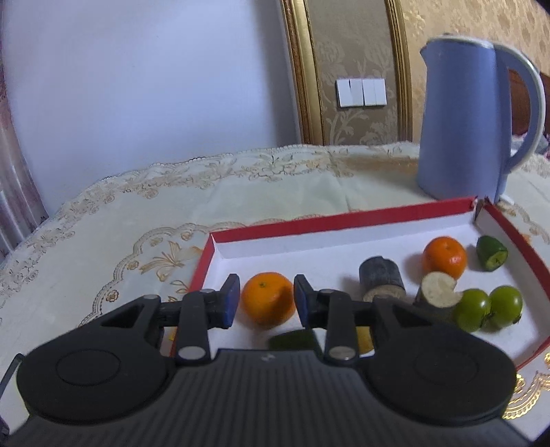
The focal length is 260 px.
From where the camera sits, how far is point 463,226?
0.776 ft

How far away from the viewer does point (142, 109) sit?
778 millimetres

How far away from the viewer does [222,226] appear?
0.333 m

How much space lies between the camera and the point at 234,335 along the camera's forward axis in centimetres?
18.8

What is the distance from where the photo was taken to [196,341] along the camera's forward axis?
67 millimetres

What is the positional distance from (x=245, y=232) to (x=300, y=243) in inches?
2.25

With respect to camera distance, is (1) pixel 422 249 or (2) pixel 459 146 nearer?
(1) pixel 422 249

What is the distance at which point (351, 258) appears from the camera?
23.9 centimetres

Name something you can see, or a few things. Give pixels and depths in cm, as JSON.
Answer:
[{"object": "orange", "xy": [268, 297], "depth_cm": 17.6}, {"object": "blue electric kettle", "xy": [466, 117], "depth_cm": 22.6}, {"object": "red-rimmed white tray", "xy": [220, 250], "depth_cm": 26.7}]

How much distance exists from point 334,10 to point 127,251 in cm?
84.3

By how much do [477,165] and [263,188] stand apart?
0.322m

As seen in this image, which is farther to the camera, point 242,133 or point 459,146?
point 242,133

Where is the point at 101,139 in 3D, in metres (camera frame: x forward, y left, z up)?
(0.807, 0.639, 0.299)

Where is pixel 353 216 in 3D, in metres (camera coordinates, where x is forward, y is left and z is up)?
(0.247, -0.087, 0.001)

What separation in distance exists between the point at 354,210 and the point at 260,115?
0.631m

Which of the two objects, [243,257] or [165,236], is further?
[165,236]

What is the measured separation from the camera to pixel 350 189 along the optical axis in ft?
1.184

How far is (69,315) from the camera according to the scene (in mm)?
216
